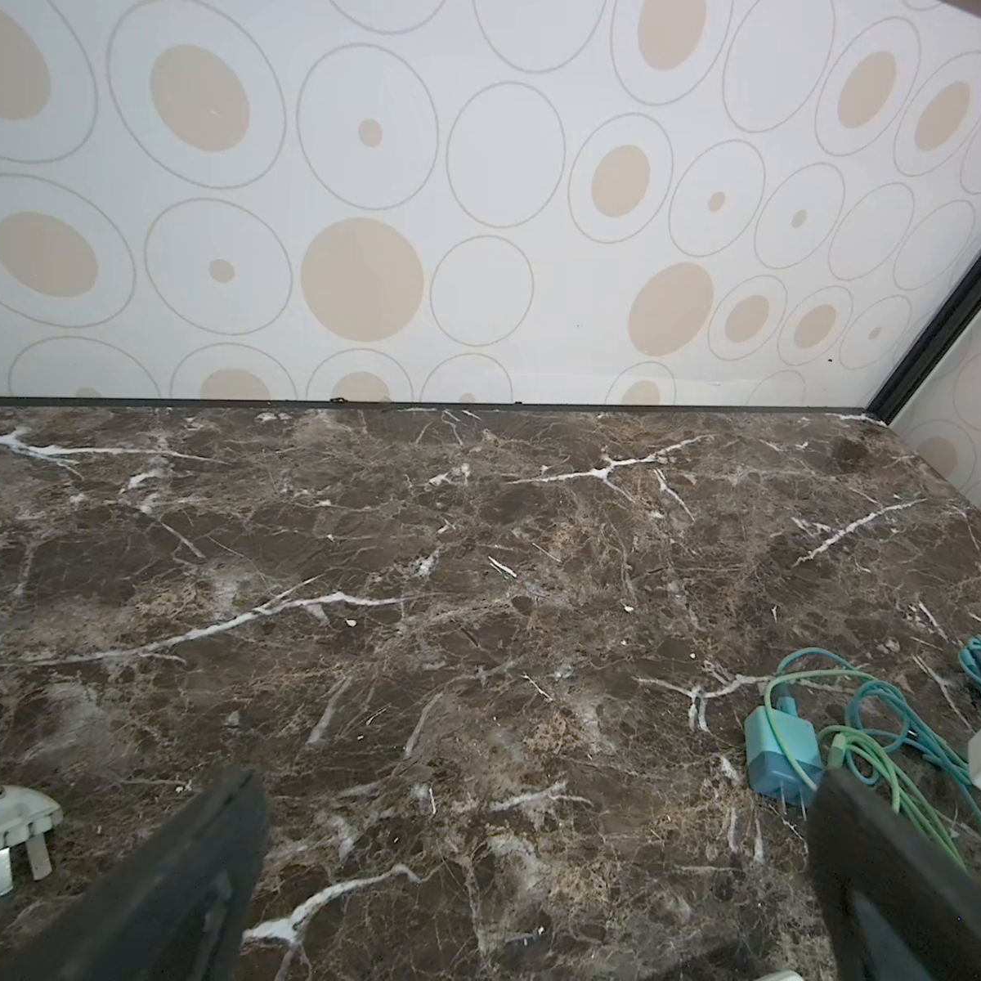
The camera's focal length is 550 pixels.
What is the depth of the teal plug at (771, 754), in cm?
36.2
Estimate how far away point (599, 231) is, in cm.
53.4
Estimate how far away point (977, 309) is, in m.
0.725
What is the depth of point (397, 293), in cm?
50.6
